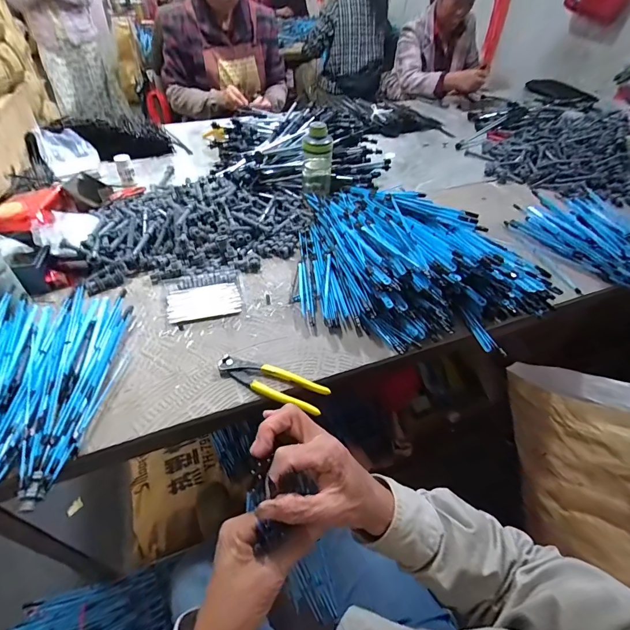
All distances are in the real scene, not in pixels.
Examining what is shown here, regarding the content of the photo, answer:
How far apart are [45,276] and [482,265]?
2.455 ft

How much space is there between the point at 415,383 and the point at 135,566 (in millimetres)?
858

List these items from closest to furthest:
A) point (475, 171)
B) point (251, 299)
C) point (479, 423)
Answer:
point (251, 299), point (475, 171), point (479, 423)

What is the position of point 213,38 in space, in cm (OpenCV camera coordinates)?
(-35.1, -95.1, 125.6)

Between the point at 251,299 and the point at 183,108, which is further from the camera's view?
the point at 183,108

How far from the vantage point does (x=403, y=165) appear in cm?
109.6

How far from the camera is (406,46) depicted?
1.44 meters

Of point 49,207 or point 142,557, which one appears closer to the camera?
point 49,207

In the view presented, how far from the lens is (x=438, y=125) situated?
4.023ft

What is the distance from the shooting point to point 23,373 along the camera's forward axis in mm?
493

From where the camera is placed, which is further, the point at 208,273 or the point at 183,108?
the point at 183,108

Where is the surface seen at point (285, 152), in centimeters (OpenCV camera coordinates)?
(-7.4, -40.3, 90.4)

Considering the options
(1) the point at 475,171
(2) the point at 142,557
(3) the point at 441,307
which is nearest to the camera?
(3) the point at 441,307

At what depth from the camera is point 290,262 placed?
74.1cm

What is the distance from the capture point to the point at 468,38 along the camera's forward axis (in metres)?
1.45

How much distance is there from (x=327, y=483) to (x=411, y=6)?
264.6 cm

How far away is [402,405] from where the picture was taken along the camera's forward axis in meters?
1.09

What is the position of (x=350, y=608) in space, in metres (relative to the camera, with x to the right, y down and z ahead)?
(0.047, 0.390, 0.483)

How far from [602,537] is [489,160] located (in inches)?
37.12

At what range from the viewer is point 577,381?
2.419 feet

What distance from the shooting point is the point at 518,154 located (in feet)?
3.33

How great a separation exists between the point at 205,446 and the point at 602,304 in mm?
1024

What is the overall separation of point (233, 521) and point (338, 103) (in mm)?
1383
